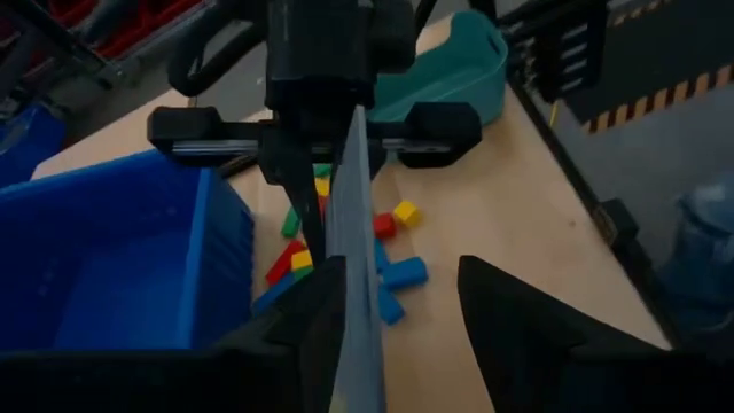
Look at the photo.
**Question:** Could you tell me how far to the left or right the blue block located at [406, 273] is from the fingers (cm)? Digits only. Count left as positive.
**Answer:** -4.3

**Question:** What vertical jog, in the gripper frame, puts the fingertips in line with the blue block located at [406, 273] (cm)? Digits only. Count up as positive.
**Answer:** -21.9

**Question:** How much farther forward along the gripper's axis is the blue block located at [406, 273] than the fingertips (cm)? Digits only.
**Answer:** 38.5

